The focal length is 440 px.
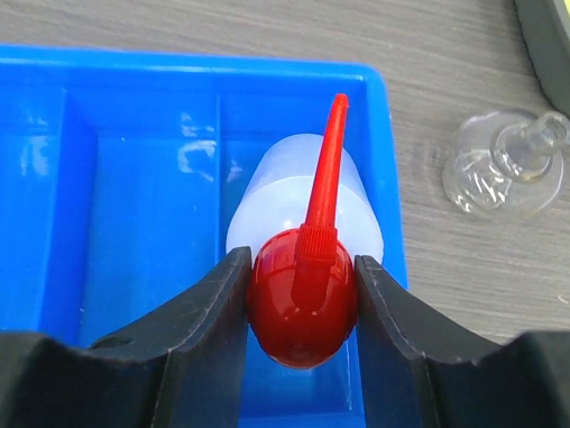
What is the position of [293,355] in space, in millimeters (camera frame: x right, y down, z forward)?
(2, 39, 120)

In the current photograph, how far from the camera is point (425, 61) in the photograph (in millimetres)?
349

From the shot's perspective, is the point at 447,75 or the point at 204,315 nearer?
the point at 204,315

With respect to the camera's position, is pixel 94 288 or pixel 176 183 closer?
pixel 94 288

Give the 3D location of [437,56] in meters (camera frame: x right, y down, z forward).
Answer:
(0.124, -0.128, 0.351)

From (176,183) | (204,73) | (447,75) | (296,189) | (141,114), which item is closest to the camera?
(296,189)

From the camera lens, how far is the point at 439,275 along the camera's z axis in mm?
297

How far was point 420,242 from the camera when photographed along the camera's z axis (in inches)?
11.92

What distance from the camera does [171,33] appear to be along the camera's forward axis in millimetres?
333

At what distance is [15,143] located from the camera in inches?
11.40

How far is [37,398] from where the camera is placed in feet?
0.13

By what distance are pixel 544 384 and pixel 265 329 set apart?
93mm

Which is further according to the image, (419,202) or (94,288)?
(419,202)

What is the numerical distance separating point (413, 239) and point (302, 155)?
132 millimetres

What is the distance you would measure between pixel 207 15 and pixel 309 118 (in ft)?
0.45

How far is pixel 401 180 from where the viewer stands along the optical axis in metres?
0.32

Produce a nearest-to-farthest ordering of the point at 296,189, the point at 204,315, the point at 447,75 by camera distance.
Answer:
the point at 204,315, the point at 296,189, the point at 447,75

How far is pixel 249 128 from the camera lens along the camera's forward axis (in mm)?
286

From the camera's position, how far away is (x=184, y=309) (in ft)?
0.32

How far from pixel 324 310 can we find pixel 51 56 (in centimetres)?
19.4

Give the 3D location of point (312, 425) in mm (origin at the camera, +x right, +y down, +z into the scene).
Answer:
(15, 111, 230)

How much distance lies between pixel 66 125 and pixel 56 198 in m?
0.04

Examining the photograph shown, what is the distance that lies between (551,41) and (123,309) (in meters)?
0.35
